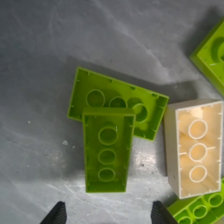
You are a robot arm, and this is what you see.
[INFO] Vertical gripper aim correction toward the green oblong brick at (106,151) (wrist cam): Up.
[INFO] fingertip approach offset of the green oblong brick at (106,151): 0.025 m.
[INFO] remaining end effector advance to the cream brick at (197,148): 0.023 m.
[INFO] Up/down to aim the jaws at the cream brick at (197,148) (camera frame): Up.
